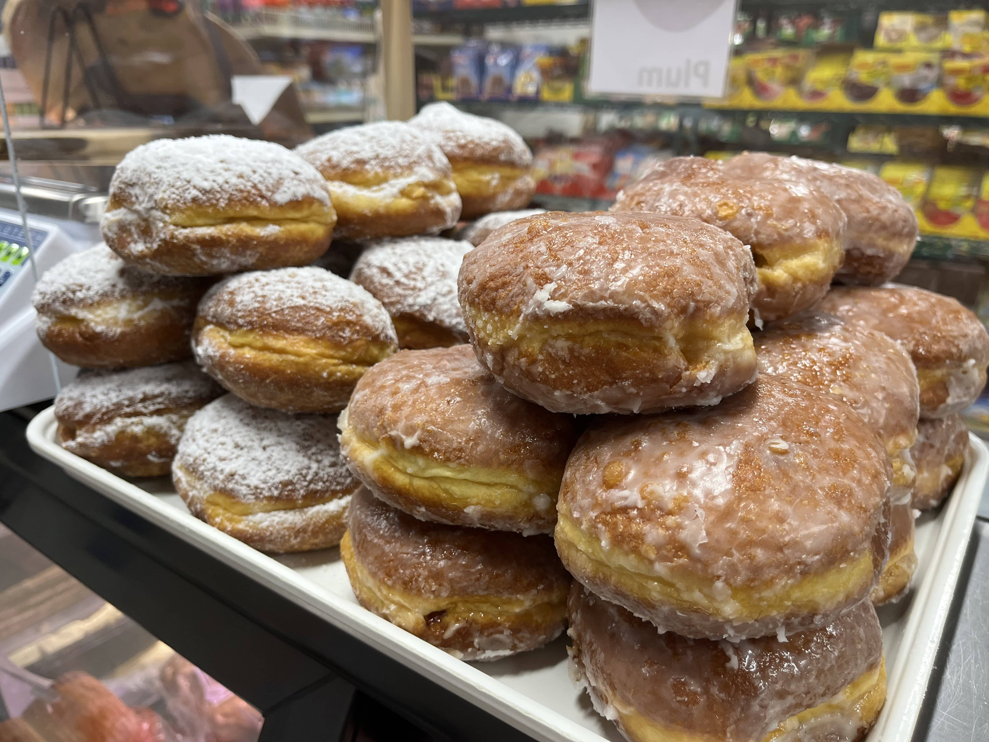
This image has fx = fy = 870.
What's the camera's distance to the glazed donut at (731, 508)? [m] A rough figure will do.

0.25 metres

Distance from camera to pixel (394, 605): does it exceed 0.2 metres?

yes

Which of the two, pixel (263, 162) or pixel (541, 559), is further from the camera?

pixel (263, 162)

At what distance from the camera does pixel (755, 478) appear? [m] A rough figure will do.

0.26 metres

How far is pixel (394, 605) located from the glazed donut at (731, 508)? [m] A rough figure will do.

0.12 metres

